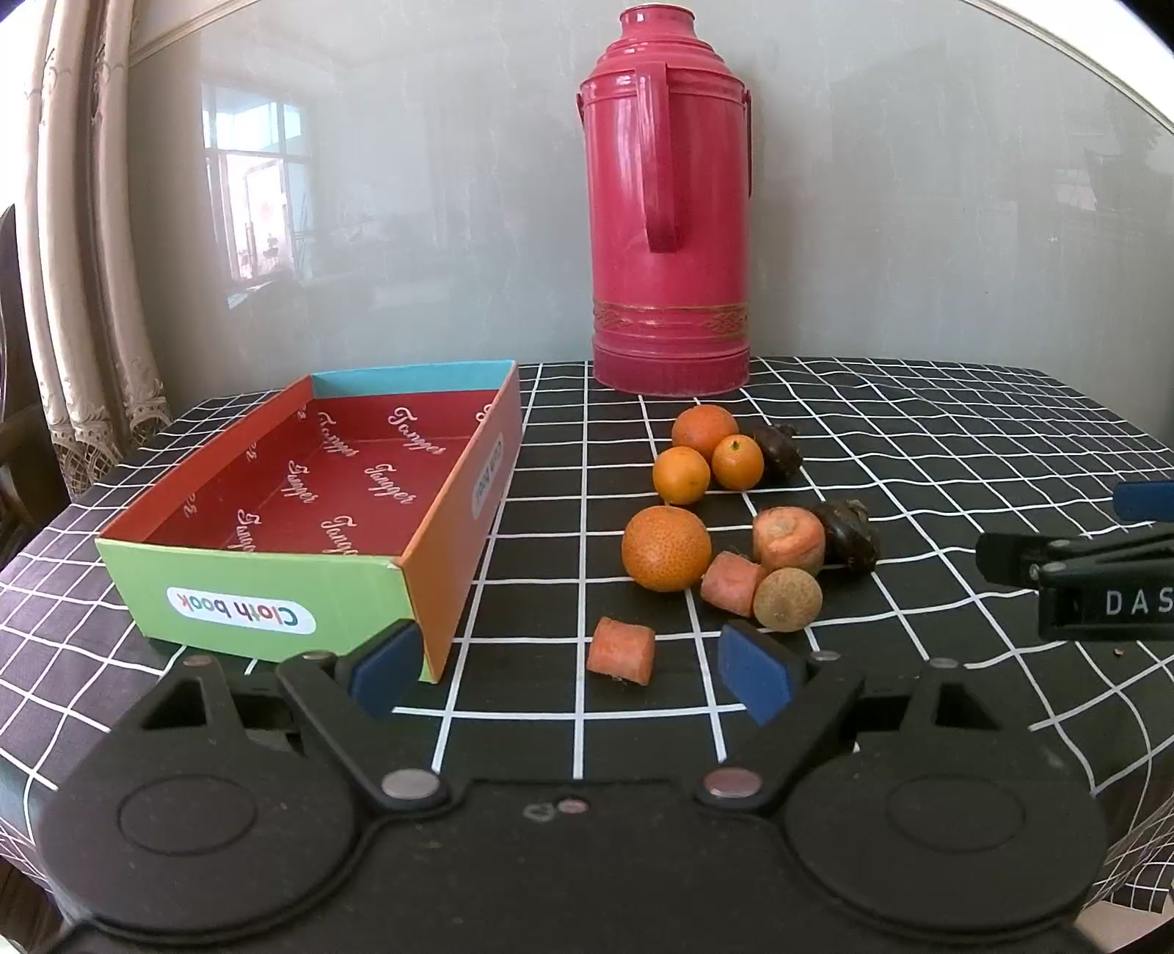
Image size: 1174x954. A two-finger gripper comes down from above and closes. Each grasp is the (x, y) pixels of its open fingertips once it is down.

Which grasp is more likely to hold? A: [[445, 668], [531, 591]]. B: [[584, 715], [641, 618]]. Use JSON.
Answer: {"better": "B", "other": "misses"}

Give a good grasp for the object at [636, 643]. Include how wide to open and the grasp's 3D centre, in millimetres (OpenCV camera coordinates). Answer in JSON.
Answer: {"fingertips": [[565, 661], [678, 662]], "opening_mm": 42, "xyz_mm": [17, 61, 194]}

